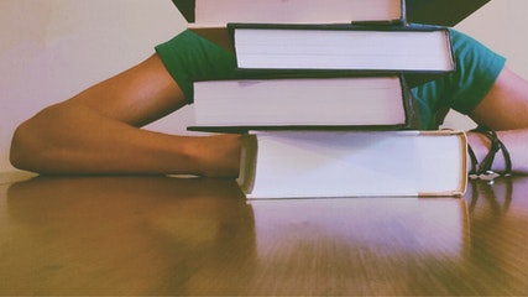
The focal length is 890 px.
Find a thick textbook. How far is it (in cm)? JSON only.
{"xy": [351, 165], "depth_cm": 67.2}
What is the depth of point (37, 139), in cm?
102.5
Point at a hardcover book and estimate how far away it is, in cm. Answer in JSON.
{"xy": [343, 48], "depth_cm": 67.5}
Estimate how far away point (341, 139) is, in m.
0.67
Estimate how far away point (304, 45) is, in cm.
67.1
